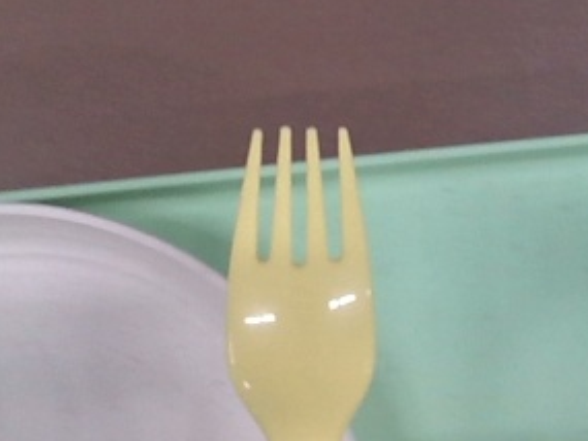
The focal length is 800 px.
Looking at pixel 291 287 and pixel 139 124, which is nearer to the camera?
pixel 291 287

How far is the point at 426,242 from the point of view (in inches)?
9.13

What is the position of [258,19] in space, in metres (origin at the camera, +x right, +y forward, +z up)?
(-0.010, 0.238, 0.058)

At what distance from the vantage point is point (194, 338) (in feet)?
0.753

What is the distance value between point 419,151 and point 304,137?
3.5 cm

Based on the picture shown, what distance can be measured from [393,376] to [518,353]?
3.8 centimetres

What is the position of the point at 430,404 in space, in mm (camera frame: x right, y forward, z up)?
(40, 231, -55)

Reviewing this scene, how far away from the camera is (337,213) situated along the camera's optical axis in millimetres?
193

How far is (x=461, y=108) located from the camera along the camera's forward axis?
23.4cm

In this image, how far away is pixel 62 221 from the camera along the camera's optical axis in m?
0.213

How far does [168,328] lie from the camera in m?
0.231

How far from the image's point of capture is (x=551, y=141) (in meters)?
0.223

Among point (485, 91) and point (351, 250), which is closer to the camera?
point (351, 250)

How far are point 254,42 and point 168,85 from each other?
2.8 centimetres

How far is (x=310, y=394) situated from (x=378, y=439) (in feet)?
0.285

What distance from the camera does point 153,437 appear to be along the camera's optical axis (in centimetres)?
23.4
